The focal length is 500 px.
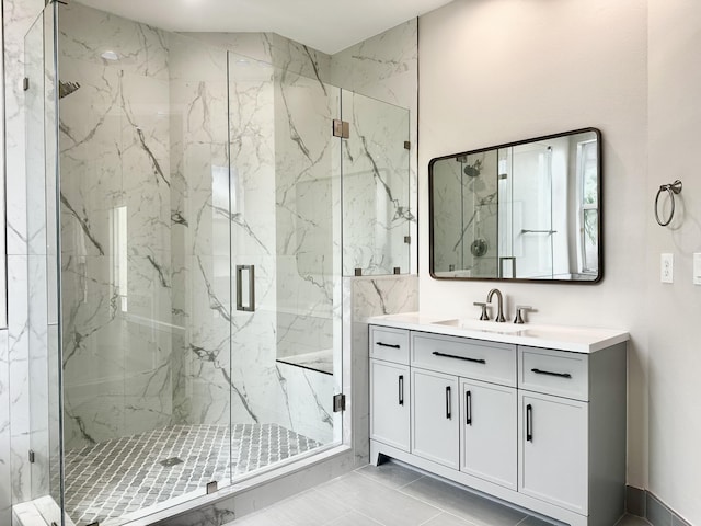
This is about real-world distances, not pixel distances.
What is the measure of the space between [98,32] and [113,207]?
86 centimetres

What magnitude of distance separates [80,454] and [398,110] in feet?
8.88

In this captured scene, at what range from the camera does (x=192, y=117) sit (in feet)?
7.98

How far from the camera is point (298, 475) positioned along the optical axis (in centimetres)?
266

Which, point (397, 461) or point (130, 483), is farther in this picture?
point (397, 461)

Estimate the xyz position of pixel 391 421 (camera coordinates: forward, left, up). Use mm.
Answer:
(2902, -237, -914)

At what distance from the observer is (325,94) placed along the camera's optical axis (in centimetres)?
302

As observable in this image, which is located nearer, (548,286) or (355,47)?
(548,286)

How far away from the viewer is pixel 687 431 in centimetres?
214

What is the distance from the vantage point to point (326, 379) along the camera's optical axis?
9.88 ft

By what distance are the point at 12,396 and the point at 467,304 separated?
2441 millimetres

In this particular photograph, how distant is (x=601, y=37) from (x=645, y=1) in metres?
0.23

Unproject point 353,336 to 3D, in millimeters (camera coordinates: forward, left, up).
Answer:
(2965, -16, -436)

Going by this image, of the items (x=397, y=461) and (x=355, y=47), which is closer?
(x=397, y=461)

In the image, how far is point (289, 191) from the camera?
2.85 m

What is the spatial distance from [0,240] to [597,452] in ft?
9.21

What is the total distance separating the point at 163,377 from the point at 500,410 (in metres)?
1.61

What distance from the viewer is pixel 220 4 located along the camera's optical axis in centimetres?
318

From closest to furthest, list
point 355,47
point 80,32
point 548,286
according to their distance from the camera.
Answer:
point 80,32, point 548,286, point 355,47

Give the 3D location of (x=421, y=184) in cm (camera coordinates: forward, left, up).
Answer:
(340, -48, 53)

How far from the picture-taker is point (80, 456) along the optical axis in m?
2.21

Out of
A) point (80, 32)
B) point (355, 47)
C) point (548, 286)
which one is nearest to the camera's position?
point (80, 32)

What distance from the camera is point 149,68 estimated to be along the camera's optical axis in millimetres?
2408
